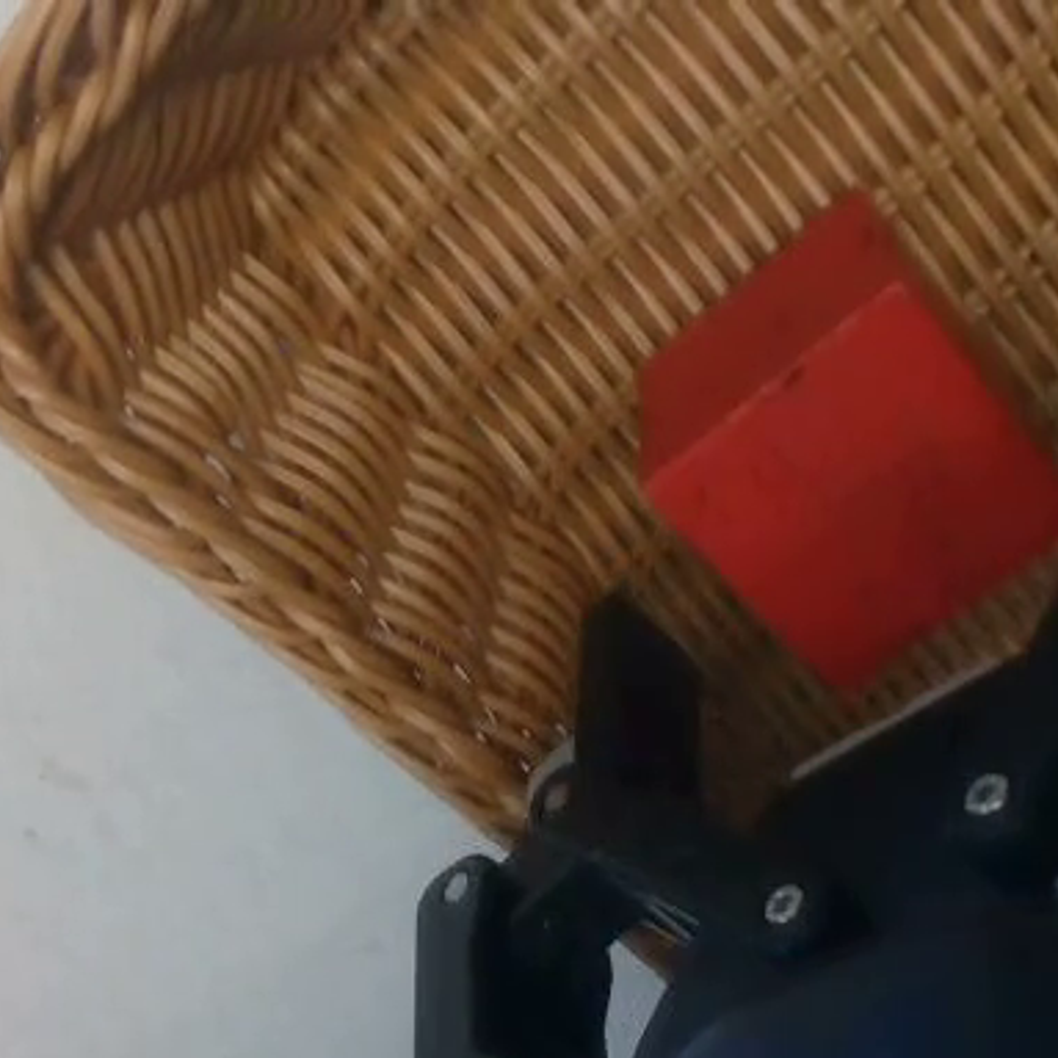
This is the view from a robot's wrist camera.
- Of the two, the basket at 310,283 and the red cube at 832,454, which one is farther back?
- the basket
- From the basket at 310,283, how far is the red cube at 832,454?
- 102 mm
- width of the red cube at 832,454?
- 49 mm
